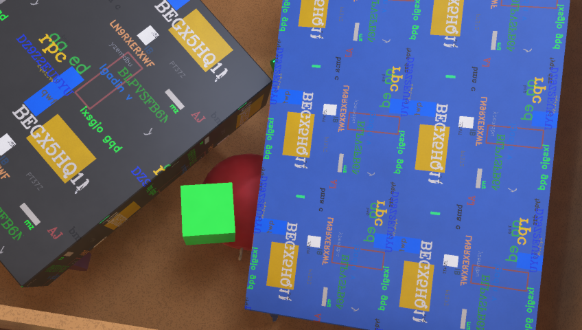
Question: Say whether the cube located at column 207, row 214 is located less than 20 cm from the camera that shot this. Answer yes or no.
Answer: no

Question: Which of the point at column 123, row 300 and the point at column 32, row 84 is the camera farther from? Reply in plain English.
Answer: When the point at column 123, row 300 and the point at column 32, row 84 are compared by camera distance, the farther is the point at column 123, row 300.

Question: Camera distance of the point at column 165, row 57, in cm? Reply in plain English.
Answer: In this image, the depth of the point at column 165, row 57 is roughly 42.7 cm.

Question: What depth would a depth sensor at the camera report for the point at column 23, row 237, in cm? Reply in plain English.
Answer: As far as I can tell, the point at column 23, row 237 is 39.4 cm from the camera.

